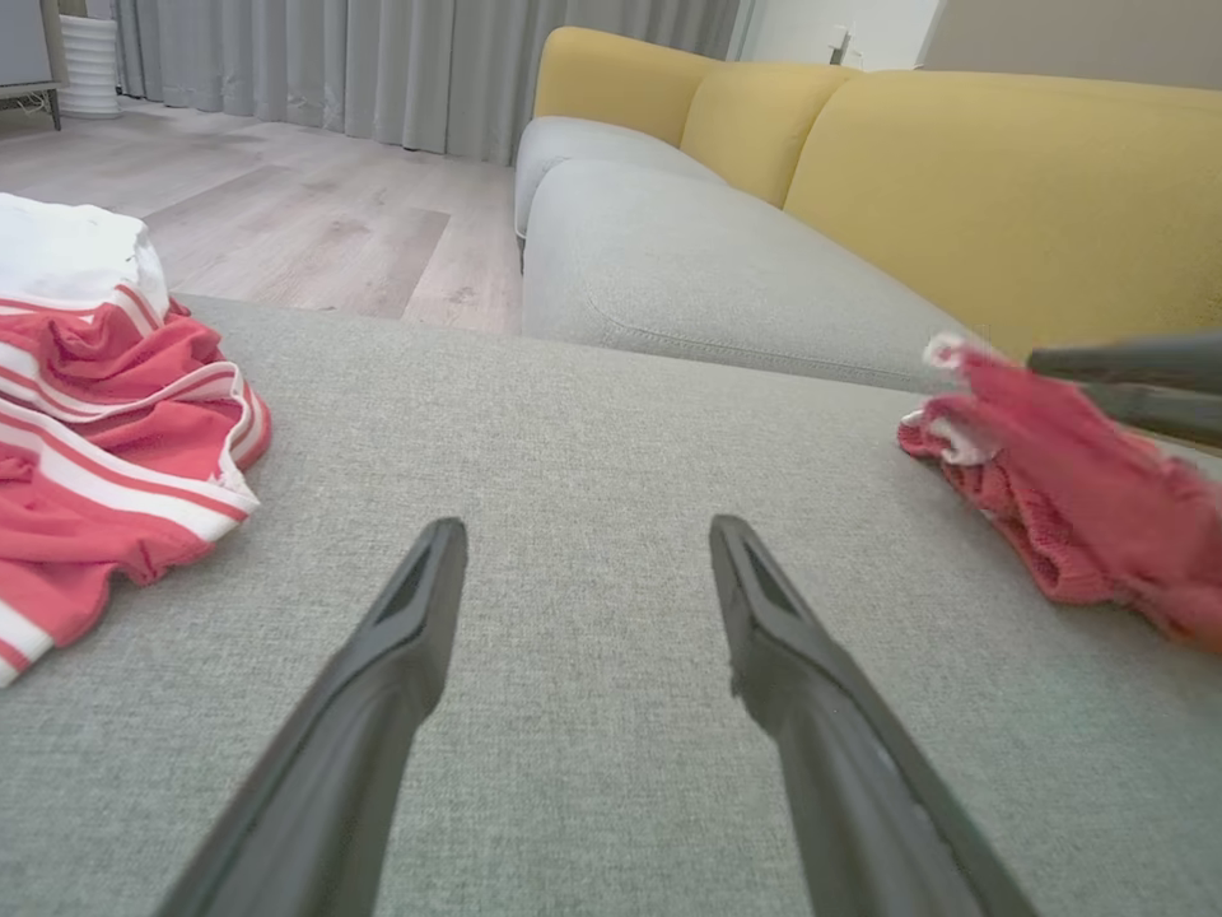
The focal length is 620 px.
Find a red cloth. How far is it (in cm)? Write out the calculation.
Location: (1129, 533)
Edge pixels: (1090, 603), (1179, 460)
Size in the image = sqrt((1179 - 1090)^2 + (603 - 460)^2) = 168 px
Real size ≈ 6.4 cm
Distance = focal length * real size / size in the image = 620 * 6.4 / 168 = 23.6 cm
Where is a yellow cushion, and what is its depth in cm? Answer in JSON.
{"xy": [756, 103], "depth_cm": 181.4}
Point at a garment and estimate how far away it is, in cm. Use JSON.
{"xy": [21, 431], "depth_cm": 20.0}
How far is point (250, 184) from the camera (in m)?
2.030
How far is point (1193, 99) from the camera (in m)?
0.651
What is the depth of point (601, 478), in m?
0.263
